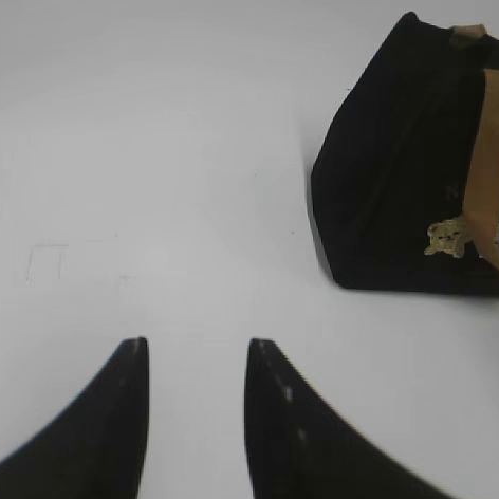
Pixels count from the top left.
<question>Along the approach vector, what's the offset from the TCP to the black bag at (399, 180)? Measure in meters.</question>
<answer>Approx. 0.25 meters.</answer>
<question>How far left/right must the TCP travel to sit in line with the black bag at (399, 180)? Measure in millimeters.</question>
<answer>About 140 millimeters right.</answer>
